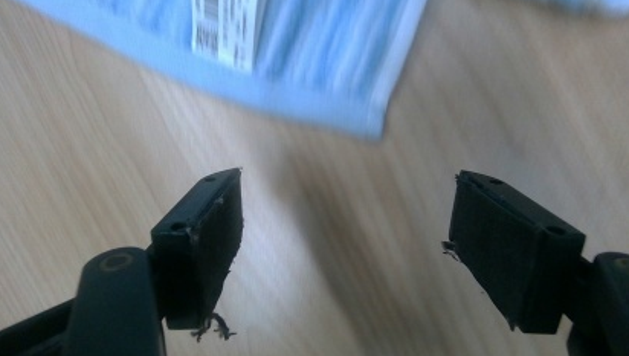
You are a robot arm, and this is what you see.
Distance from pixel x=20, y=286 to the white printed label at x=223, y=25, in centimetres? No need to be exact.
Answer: Just about 15 centimetres.
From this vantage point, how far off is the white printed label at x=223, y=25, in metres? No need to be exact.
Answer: I'd estimate 0.13 metres.
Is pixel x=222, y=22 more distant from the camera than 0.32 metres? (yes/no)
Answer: No
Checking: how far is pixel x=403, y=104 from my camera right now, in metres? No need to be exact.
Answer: About 0.13 metres from the camera.
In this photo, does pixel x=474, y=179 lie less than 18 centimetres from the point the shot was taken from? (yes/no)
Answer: Yes
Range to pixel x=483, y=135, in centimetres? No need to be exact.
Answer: Estimated at 13 centimetres.
